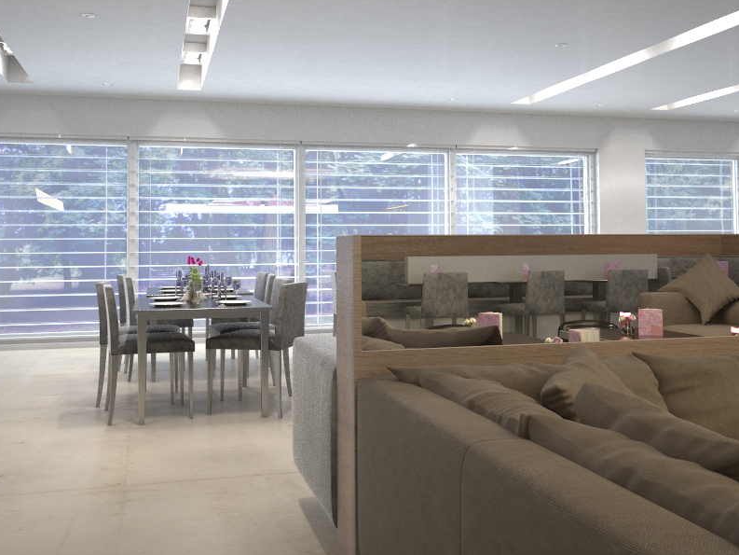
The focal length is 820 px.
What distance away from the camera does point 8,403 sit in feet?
17.5

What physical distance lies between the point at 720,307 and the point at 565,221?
729 cm

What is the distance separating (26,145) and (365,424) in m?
7.16

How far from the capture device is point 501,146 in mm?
9377

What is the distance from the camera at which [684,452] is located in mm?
1284

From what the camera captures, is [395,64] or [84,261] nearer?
[395,64]

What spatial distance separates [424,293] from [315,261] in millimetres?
6696

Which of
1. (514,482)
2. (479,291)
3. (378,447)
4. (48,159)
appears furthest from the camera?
(48,159)

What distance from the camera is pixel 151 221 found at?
28.1ft

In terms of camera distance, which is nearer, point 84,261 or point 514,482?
point 514,482

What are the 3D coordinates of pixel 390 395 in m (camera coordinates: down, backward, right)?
(0.28, -2.00, 0.05)

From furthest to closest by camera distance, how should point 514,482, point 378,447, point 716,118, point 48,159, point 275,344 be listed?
point 716,118, point 48,159, point 275,344, point 378,447, point 514,482

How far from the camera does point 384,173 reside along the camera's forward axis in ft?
30.1

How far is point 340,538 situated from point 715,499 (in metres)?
1.58

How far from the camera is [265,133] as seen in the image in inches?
341

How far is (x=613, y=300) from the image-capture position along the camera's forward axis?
2505mm

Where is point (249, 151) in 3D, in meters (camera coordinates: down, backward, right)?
(-1.35, -8.78, -1.29)

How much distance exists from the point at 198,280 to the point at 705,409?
3.63m

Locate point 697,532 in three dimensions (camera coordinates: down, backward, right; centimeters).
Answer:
(31, -103, 40)

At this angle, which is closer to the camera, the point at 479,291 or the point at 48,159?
the point at 479,291

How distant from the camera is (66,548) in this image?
2.77m

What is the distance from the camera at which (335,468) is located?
2538mm

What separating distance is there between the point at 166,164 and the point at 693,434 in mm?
7858
